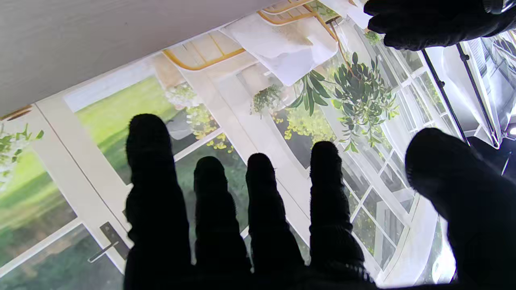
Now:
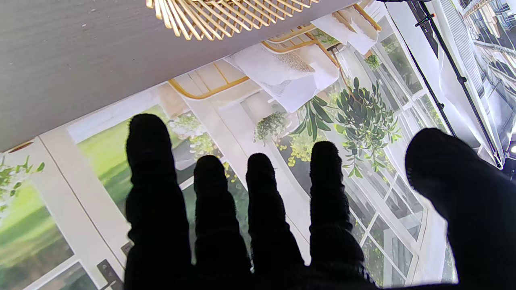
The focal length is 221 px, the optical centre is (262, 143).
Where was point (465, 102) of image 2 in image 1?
[466, 80]
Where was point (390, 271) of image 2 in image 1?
[381, 240]
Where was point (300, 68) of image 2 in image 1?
[298, 41]
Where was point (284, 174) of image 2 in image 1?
[280, 147]
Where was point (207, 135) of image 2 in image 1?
[203, 106]
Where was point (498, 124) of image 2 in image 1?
[498, 104]
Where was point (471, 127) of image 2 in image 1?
[470, 106]
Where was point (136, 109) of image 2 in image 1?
[132, 80]
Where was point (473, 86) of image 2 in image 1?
[475, 64]
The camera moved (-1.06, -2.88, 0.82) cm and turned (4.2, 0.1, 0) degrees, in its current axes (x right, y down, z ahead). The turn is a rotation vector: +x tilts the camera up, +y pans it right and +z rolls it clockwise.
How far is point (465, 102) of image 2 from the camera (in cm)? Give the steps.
In image 1: (466, 80)
Lens distortion: small
Without the rotation = (466, 80) rotated by (-4.2, -0.1, 0) degrees = (462, 97)
Disparity in y = 97 - 102 = -5 px, too small to triangulate
Depth ≈ 143.2 cm
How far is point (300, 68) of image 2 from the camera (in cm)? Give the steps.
In image 1: (298, 41)
Lens distortion: small
Without the rotation = (298, 41) rotated by (-4.2, -0.1, 0) degrees = (297, 60)
Disparity in y = 60 - 68 = -8 px, too small to triangulate
Depth ≈ 66.1 cm
